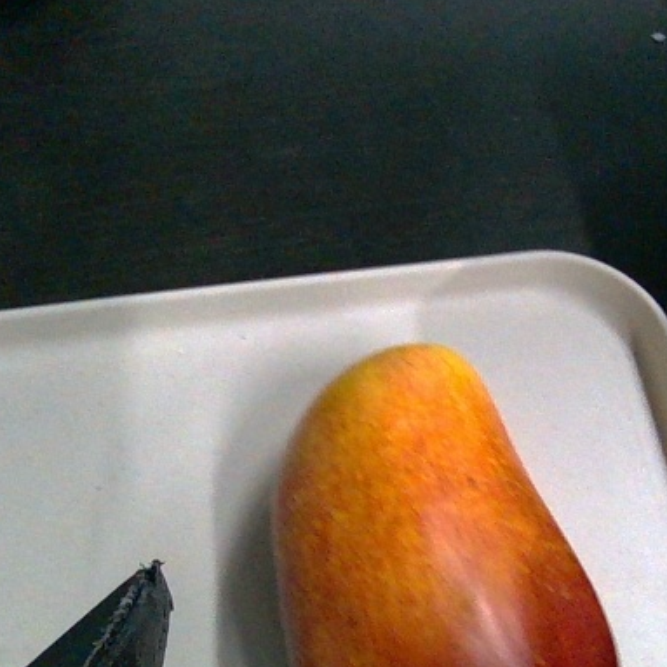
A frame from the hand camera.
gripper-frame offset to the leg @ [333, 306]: Can't see any leg
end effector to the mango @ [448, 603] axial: 0.9 cm
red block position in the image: Not found
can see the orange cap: No
